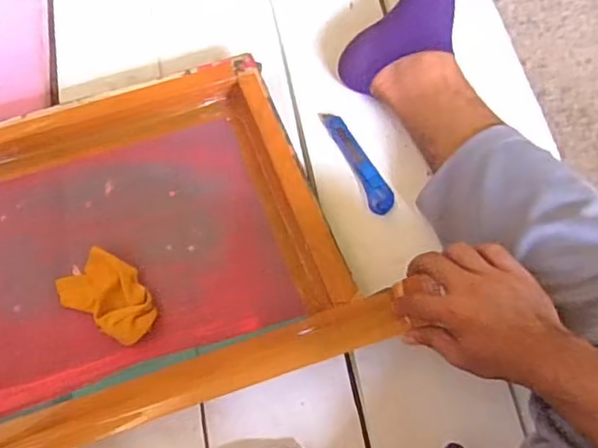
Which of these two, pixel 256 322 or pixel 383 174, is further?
pixel 383 174

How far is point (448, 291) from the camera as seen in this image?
55.5cm

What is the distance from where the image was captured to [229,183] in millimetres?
681

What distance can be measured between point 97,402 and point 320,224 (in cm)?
30.2

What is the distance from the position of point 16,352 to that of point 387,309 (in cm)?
38.6

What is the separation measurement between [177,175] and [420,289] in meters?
0.295

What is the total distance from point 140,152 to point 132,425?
0.994 feet

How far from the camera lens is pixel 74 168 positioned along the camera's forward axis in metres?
0.653

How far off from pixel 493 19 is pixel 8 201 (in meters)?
0.663

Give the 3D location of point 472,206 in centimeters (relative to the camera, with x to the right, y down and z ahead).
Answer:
(17.5, -1.8, 65.2)

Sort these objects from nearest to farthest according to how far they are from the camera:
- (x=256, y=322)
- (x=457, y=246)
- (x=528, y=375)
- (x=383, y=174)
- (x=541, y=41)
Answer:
(x=528, y=375)
(x=457, y=246)
(x=256, y=322)
(x=383, y=174)
(x=541, y=41)

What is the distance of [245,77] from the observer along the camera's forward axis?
2.281 ft

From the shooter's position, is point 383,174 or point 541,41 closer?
point 383,174

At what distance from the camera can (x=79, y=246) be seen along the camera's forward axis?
2.108 ft

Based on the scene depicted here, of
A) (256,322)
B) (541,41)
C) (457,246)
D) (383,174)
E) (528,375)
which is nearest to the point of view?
(528,375)

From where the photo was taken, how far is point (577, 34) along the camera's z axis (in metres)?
0.858

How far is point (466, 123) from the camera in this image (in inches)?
27.37

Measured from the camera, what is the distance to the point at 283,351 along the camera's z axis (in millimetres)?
626

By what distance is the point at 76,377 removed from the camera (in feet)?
1.919

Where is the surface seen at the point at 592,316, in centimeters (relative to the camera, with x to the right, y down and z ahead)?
(24.3, 7.9, 54.6)

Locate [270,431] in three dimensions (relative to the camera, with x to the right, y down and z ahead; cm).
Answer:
(-3.2, 21.3, 60.9)

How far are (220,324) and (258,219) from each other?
0.128 m

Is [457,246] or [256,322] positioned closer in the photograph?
[457,246]
